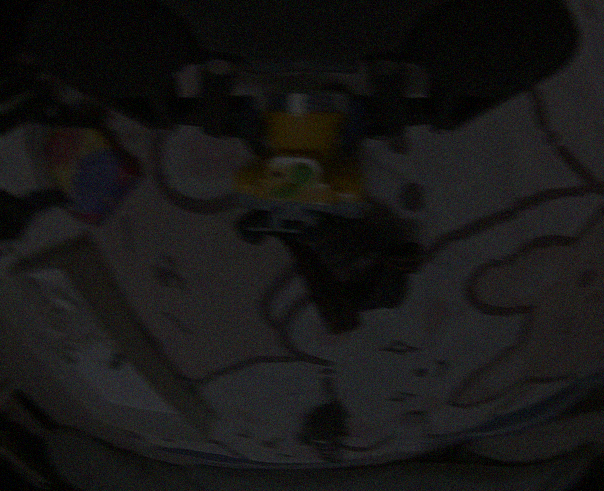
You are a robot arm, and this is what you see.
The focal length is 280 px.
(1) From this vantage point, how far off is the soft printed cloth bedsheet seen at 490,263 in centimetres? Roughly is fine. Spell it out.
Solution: Twenty centimetres
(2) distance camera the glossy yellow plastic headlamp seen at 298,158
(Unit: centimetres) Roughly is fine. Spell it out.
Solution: Thirteen centimetres
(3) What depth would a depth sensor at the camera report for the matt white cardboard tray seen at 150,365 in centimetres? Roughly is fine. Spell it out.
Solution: Twenty-five centimetres
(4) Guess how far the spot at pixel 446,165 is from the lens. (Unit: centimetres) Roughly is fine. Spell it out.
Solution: Eighteen centimetres
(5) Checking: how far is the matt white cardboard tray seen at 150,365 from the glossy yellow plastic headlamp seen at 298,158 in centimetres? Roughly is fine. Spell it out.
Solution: Twenty-nine centimetres
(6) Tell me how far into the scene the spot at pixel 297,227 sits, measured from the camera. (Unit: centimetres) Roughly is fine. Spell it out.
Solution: Fifteen centimetres
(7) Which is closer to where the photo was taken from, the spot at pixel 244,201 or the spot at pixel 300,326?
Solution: The spot at pixel 244,201
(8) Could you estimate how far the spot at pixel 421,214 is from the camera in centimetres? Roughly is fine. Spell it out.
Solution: Nineteen centimetres
